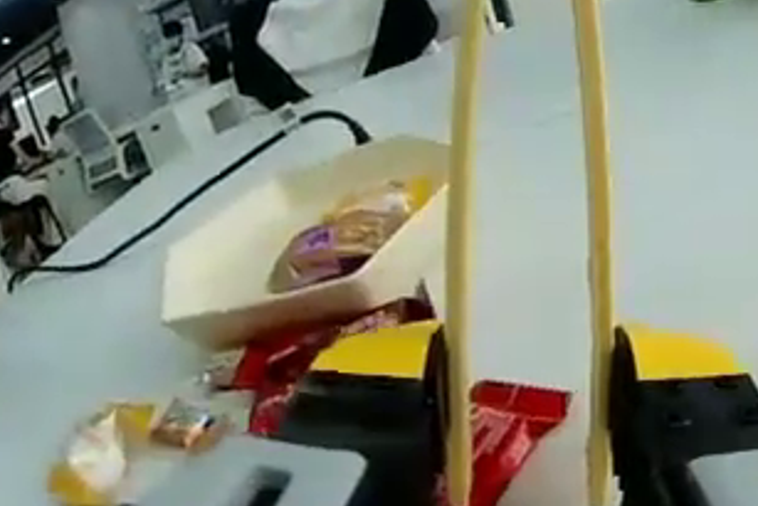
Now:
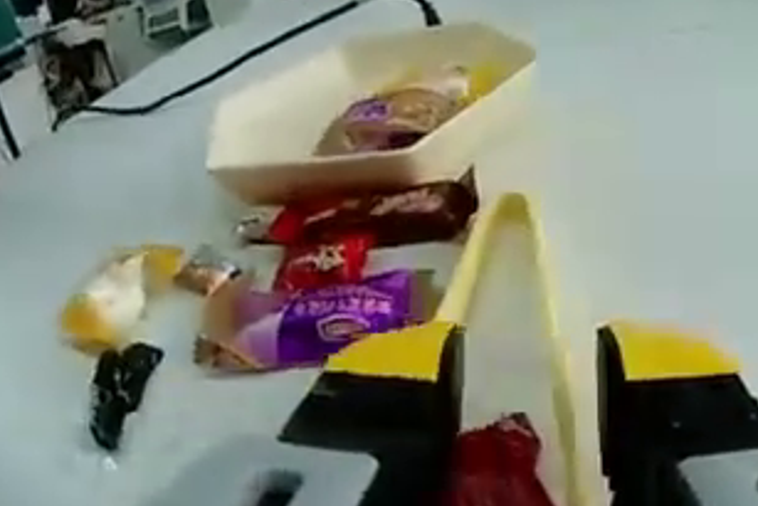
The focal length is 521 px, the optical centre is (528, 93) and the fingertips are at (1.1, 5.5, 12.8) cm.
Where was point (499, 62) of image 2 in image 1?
[434, 170]
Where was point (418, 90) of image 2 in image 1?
[359, 211]
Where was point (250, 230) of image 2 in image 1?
[217, 378]
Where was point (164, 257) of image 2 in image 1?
[136, 415]
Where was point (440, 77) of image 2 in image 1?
[378, 195]
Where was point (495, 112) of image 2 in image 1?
[436, 221]
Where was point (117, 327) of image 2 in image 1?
[102, 489]
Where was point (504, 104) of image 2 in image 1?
[444, 212]
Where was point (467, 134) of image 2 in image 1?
[413, 248]
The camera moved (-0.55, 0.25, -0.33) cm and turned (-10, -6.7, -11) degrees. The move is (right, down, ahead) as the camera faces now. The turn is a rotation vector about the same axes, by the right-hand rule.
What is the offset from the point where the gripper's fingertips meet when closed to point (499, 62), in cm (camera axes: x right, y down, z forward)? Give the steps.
Match in image 1: (434, 170)
Lens distortion: small
Corrected for the turn = (434, 170) rotated by (10, 6.7, 11) degrees = (492, 65)
Shift in x = 492 − 499 = -7 px, too small to triangulate
Depth by eye ≈ 32.2 cm
Right of the camera = (x − centre x) × depth / focal length = (499 − 528) × 32.2 / 521 = -1.8 cm
Down from the camera = (y − centre y) × depth / focal length = (62 − 93) × 32.2 / 521 = -1.9 cm
Offset = (right, down, depth) − fingertips = (-1.8, -1.9, 32.2) − (1.1, 5.5, 12.8) = (-2.9, -7.4, 19.4) cm
Would the fingertips close on that exact spot? no
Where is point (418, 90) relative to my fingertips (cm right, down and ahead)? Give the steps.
Match in image 1: (359, 211)
Lens distortion: small
Corrected for the turn = (359, 211) rotated by (10, 6.7, 11) degrees = (417, 90)
Shift in x = 417 − 418 = -1 px, too small to triangulate
Depth by eye ≈ 28.8 cm
Right of the camera = (x − centre x) × depth / focal length = (418 − 528) × 28.8 / 521 = -6.1 cm
Down from the camera = (y − centre y) × depth / focal length = (90 − 93) × 28.8 / 521 = -0.2 cm
Offset = (right, down, depth) − fingertips = (-6.1, -0.2, 28.8) − (1.1, 5.5, 12.8) = (-7.2, -5.7, 16.0) cm
Would the fingertips close on that exact spot? no
